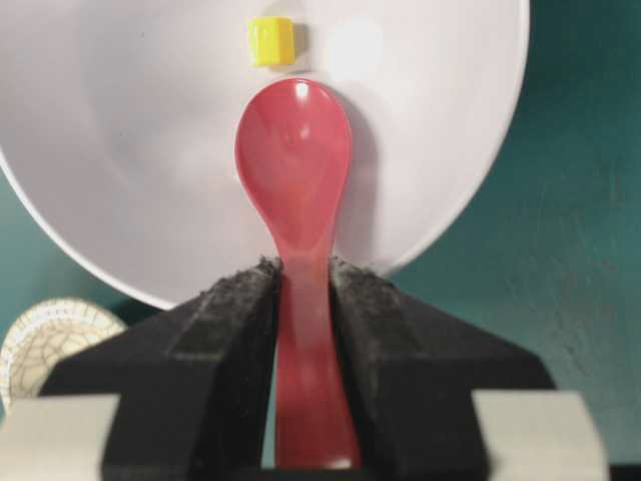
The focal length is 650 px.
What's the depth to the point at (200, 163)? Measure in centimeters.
Its depth is about 22.9 centimeters.

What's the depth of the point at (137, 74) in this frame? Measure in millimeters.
Depth: 225 millimeters.

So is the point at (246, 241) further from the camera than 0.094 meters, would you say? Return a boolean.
true

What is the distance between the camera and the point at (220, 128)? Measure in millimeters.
Estimated at 231 millimeters.

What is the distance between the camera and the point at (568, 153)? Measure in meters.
0.227 meters or so.

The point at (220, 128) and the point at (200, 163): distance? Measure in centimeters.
I get 1.5 centimeters.

